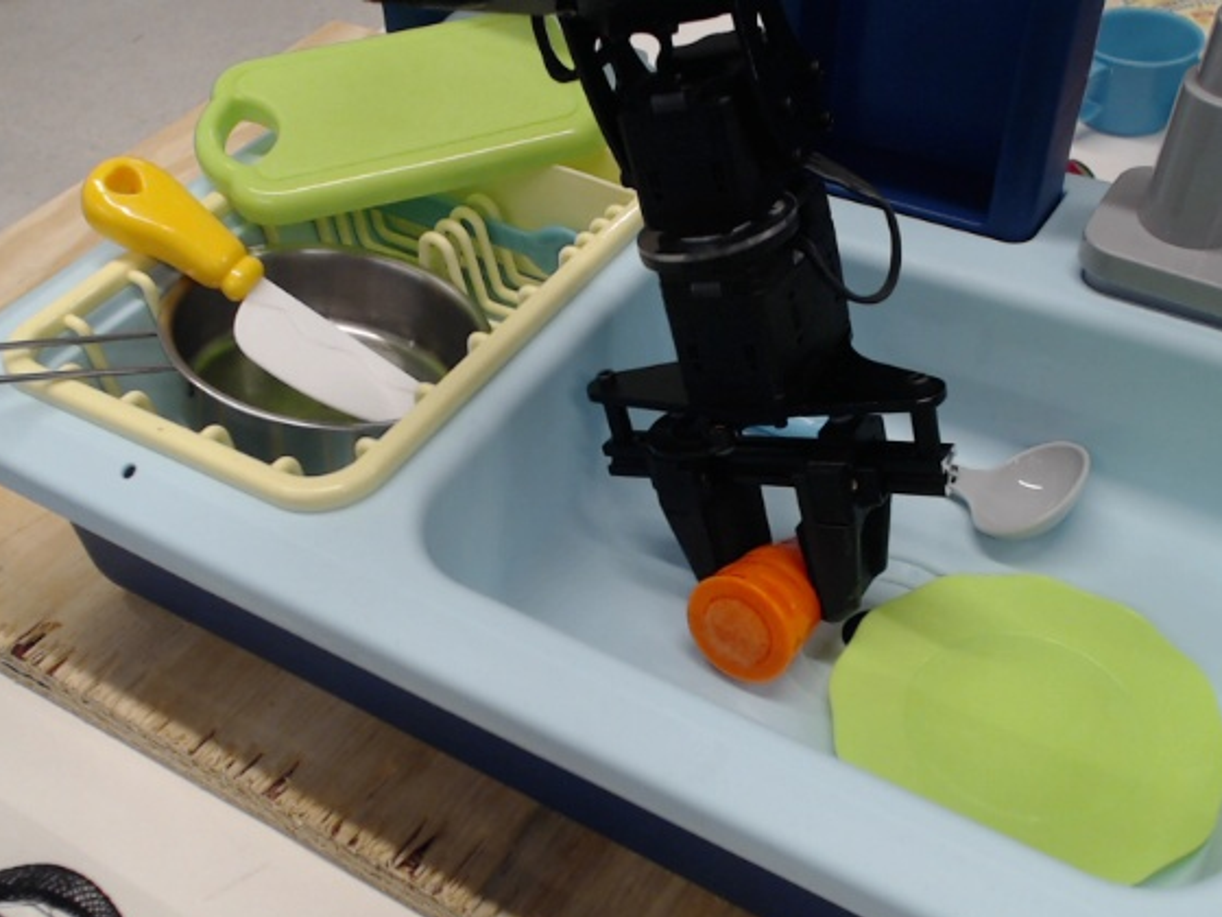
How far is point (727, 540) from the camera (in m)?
0.37
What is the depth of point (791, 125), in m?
0.31
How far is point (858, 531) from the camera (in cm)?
33.6
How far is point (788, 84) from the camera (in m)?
0.30
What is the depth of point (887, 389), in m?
0.32
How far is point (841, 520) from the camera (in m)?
0.34
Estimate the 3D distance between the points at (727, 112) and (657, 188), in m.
0.03
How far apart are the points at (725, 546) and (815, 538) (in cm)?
3.6
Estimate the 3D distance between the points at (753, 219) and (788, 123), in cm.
2.3
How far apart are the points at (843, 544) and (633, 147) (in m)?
0.11
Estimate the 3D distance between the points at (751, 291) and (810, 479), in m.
0.05
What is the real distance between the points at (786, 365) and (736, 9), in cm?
8.6
